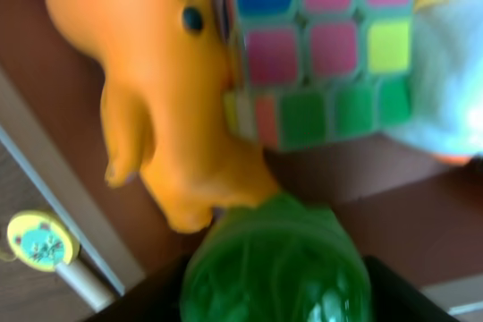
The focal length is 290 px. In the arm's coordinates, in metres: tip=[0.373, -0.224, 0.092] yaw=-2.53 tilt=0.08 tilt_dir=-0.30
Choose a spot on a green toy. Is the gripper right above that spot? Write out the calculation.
Green toy: pixel (273, 260)
Spot straight below the gripper: (285, 157)
Offset right in the image ≈ 0.000 m
Offset up in the image ≈ 0.017 m (as if seen from straight overhead; perspective puts the point's pixel below the landing spot)
Image right, in the arm's axes = (cos(yaw), sin(yaw)) = (cos(-2.53), sin(-2.53)) = (-0.819, -0.574)
Image up, in the arm's axes = (-sin(yaw), cos(yaw)) = (0.574, -0.819)
Move = offset right * image right + offset up * image up = 0.000 * (-0.819, -0.574) + 0.017 * (0.574, -0.819) = (0.010, -0.014) m
New position = tip + move = (0.373, -0.224) + (0.010, -0.014) = (0.383, -0.238) m
Length of the move = sqrt(0.010^2 + (-0.014)^2) = 0.017 m
Lined up (within 0.02 m)? 0.017 < 0.02, so yes
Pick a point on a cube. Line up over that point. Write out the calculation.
Cube: pixel (322, 72)
Spot straight below the gripper: (285, 157)
Offset right in the image ≈ 0.011 m
Offset up in the image ≈ 0.059 m
Image right, in the arm's axes = (cos(yaw), sin(yaw)) = (cos(-2.53), sin(-2.53)) = (-0.819, -0.574)
Image up, in the arm's axes = (-sin(yaw), cos(yaw)) = (0.574, -0.819)
Move = offset right * image right + offset up * image up = 0.011 * (-0.819, -0.574) + 0.059 * (0.574, -0.819) = (0.025, -0.055) m
New position = tip + move = (0.373, -0.224) + (0.025, -0.055) = (0.398, -0.279) m
Length of the move = sqrt(0.025^2 + (-0.055)^2) = 0.060 m
Lined up before moving (within 0.02 m)? 0.060 >= 0.02, so no
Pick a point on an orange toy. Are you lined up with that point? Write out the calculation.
Orange toy: pixel (171, 117)
Spot straight below the gripper: (285, 157)
Offset right in the image ≈ -0.043 m
Offset up in the image ≈ 0.040 m
Image right, in the arm's axes = (cos(yaw), sin(yaw)) = (cos(-2.53), sin(-2.53)) = (-0.819, -0.574)
Image up, in the arm's axes = (-sin(yaw), cos(yaw)) = (0.574, -0.819)
Move = offset right * image right + offset up * image up = -0.043 * (-0.819, -0.574) + 0.040 * (0.574, -0.819) = (0.058, -0.008) m
New position = tip + move = (0.373, -0.224) + (0.058, -0.008) = (0.431, -0.232) m
Length of the move = sqrt(0.058^2 + (-0.008)^2) = 0.059 m
Lined up (within 0.02 m)? 0.059 >= 0.02, so no
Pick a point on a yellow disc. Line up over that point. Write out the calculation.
Yellow disc: pixel (40, 241)
Spot straight below the gripper: (285, 157)
Offset right in the image ≈ -0.180 m
Offset up in the image ≈ -0.070 m
Image right, in the arm's axes = (cos(yaw), sin(yaw)) = (cos(-2.53), sin(-2.53)) = (-0.819, -0.574)
Image up, in the arm's axes = (-sin(yaw), cos(yaw)) = (0.574, -0.819)
Move = offset right * image right + offset up * image up = -0.180 * (-0.819, -0.574) + (-0.070) * (0.574, -0.819) = (0.107, 0.161) m
New position = tip + move = (0.373, -0.224) + (0.107, 0.161) = (0.480, -0.063) m
Length of the move = sqrt(0.107^2 + 0.161^2) = 0.193 m
Lined up before moving (within 0.02 m)? 0.193 >= 0.02, so no
